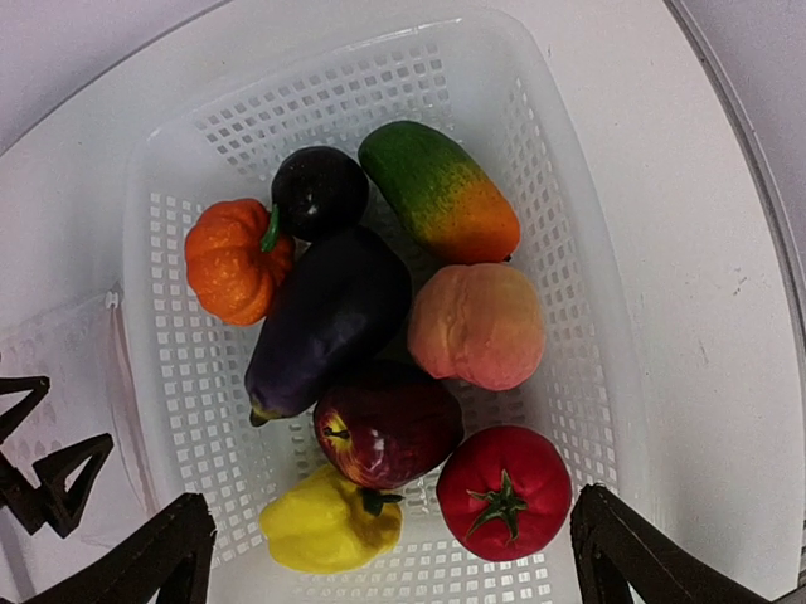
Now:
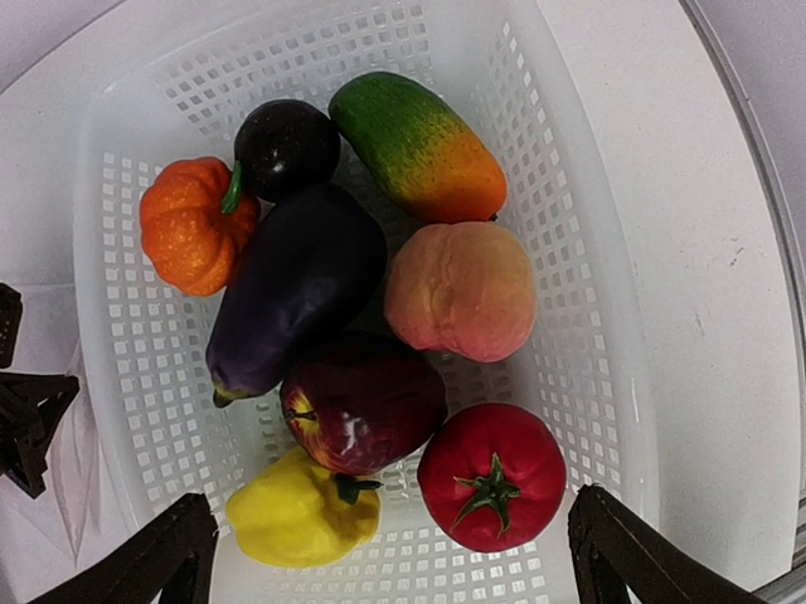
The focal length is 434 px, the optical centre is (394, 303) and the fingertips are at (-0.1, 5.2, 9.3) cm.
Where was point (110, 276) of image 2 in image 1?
[158, 306]
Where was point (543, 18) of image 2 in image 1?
[550, 72]
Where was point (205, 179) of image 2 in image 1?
[246, 220]
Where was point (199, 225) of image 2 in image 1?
[241, 263]
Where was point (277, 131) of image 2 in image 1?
[311, 178]
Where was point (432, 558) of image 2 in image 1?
[448, 567]
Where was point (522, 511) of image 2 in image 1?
[529, 523]
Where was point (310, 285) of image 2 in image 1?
[342, 319]
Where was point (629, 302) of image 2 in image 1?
[624, 337]
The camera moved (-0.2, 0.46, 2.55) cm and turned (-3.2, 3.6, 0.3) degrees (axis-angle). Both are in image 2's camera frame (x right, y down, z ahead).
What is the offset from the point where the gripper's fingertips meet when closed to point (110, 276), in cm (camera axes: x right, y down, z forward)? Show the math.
Match in image 1: (158, 306)
Lens distortion: too large to triangulate
Depth by eye ≈ 21.0 cm
Right of the camera ≈ -16.1 cm
Down from the camera ≈ -1.5 cm
Offset = (right, down, depth) − fingertips = (-16.1, -1.5, 21.0) − (-0.1, 5.2, 9.3) = (-16.0, -6.7, 11.7) cm
Would closing now pinch that exact spot? no
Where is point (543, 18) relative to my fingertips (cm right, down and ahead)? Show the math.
Match in image 1: (550, 72)
Lens distortion: too large to triangulate
Depth by eye ≈ 16.7 cm
Right of the camera ≈ 7.1 cm
Down from the camera ≈ -13.6 cm
Offset = (right, down, depth) − fingertips = (7.1, -13.6, 16.7) − (-0.1, 5.2, 9.3) = (7.2, -18.8, 7.4) cm
Would closing now pinch that exact spot? no
